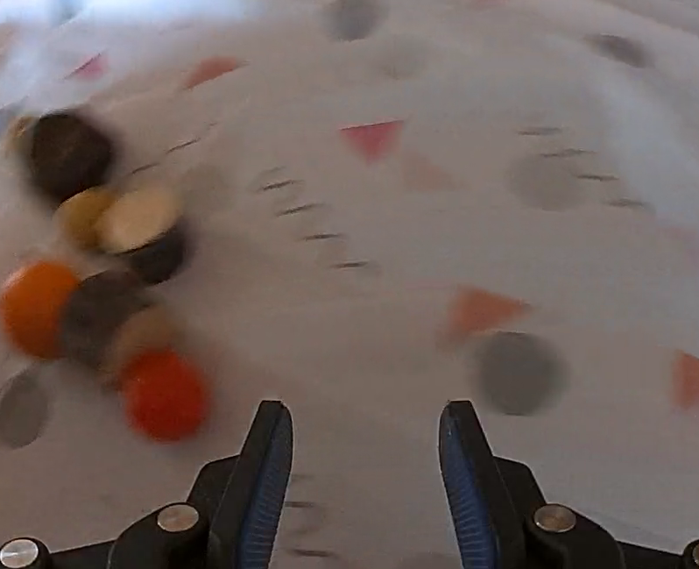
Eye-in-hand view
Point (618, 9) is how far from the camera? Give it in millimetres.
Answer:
Estimated at 216 millimetres.
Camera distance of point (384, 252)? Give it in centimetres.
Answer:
That's 20.4 centimetres.
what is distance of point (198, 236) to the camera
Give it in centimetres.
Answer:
Point (198, 236) sits about 21.6 centimetres away.
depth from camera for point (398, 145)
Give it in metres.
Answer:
Its depth is about 0.229 metres.
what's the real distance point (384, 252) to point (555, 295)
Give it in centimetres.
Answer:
Roughly 6.6 centimetres in a straight line.
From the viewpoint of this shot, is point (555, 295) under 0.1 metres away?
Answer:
No
